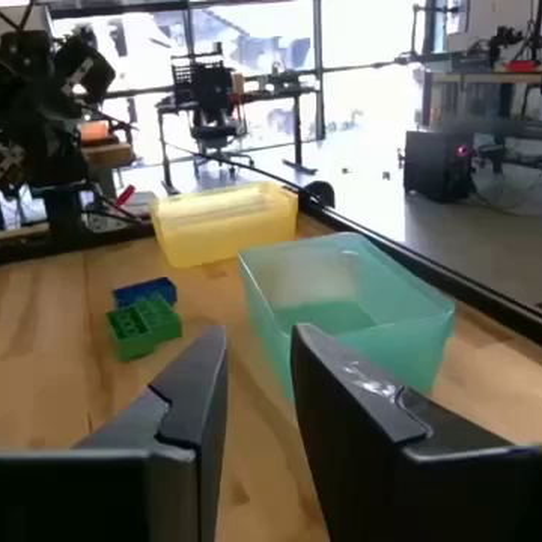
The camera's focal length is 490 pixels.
The teal bin @ (324, 280) is, relative to the gripper in this image, on the right.
In the image, the sideways direction toward the blue block @ (160, 286) for the gripper is left.
